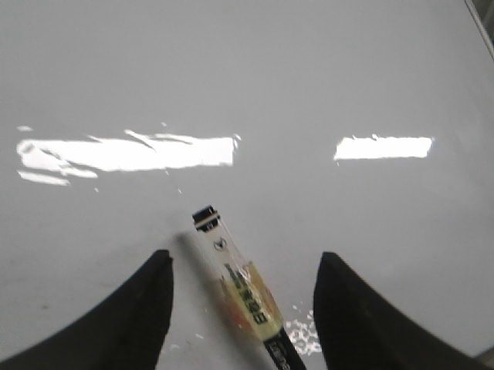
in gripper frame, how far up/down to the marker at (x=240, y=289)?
6.5 cm down.
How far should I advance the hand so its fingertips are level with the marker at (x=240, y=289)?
About 7.7 cm.
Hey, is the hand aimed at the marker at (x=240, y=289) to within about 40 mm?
No.
